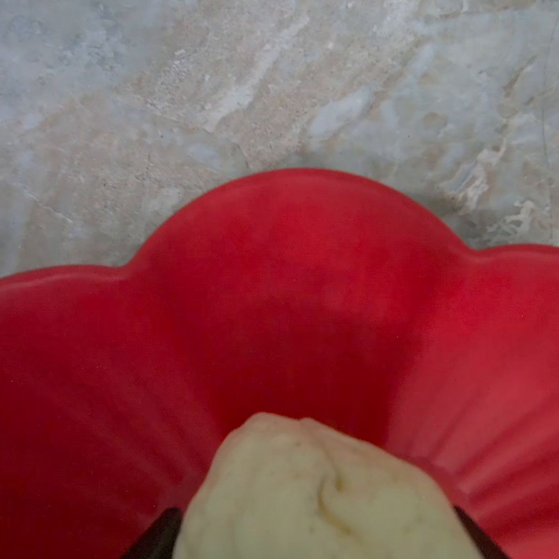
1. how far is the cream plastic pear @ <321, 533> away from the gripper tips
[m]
Around 0.028 meters
